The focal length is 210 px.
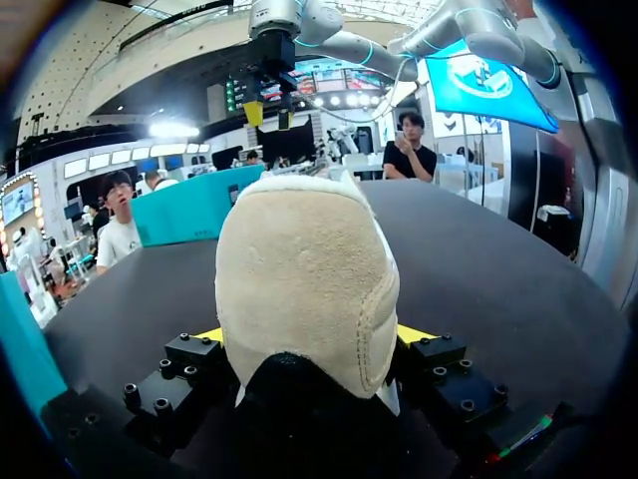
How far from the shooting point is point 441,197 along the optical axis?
539 mm

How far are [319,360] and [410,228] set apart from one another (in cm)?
33.1

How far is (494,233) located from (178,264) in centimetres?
56.5

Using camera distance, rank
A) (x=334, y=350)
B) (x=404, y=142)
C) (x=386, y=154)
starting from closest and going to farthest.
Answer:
(x=334, y=350) → (x=404, y=142) → (x=386, y=154)

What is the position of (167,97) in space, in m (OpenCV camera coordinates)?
(-4.222, -4.173, 3.720)

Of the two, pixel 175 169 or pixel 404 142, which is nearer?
pixel 404 142

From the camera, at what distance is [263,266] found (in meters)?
0.066

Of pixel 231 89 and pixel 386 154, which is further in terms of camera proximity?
pixel 231 89

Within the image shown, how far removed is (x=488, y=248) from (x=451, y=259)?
0.082m

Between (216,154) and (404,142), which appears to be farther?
(216,154)

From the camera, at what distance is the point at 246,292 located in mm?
66

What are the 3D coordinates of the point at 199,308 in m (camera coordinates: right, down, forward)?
(-0.128, 0.070, 0.199)

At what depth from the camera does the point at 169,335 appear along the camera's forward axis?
6.21 inches

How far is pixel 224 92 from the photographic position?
15.190ft

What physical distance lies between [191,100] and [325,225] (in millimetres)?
7134

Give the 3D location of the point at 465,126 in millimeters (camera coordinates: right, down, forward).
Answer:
(1028, -821, 1022)

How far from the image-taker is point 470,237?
0.910 feet

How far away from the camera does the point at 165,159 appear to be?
14.743ft

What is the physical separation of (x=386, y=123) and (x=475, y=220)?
19.602 feet

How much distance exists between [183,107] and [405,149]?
6456mm

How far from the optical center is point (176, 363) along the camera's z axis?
6.6 centimetres

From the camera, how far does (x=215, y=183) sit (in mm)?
399

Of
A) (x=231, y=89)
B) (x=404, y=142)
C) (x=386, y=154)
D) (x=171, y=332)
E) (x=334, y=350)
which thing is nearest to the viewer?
(x=334, y=350)
